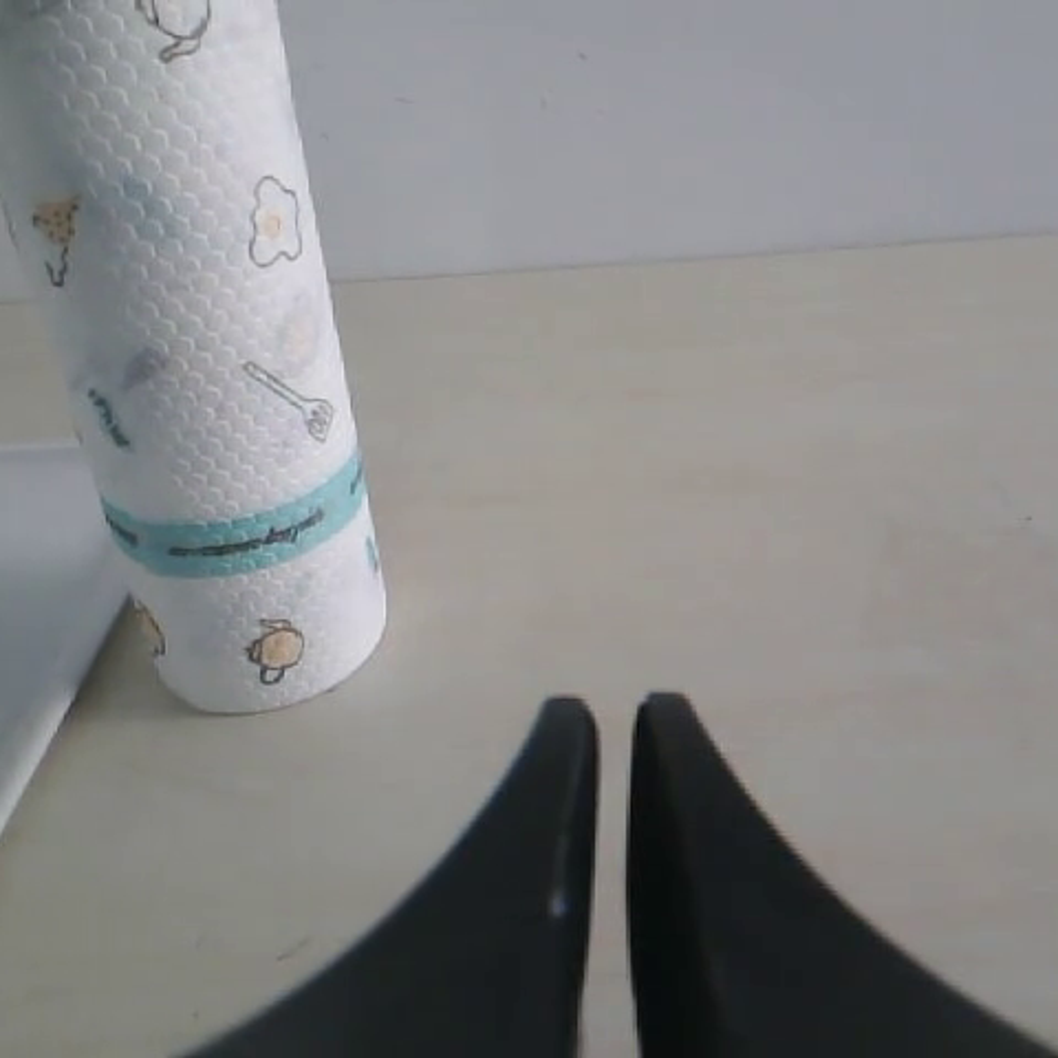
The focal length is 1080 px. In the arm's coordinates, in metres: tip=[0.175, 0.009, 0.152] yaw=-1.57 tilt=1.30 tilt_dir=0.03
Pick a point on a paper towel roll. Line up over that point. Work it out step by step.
Paper towel roll: at (199, 375)
Spot straight below the gripper: below the picture
Error right in the picture: about -0.121 m
Error up in the picture: about 0.186 m
Picture right, in the arm's axes = (cos(yaw), sin(yaw)) = (cos(-1.57), sin(-1.57)) = (0.001, -1.000)
Picture up, in the arm's axes = (-sin(yaw), cos(yaw)) = (1.000, 0.001)
Move = error right * picture right + error up * picture up = -0.121 * (0.001, -1.000) + 0.186 * (1.000, 0.001) = (0.186, 0.121) m
Goal = tip + move = (0.175, 0.009) + (0.186, 0.121) = (0.361, 0.130) m
Length of the move = sqrt(0.186^2 + 0.121^2) = 0.222 m
Lined up before moving (within 0.02 m)? 0.222 >= 0.02, so no
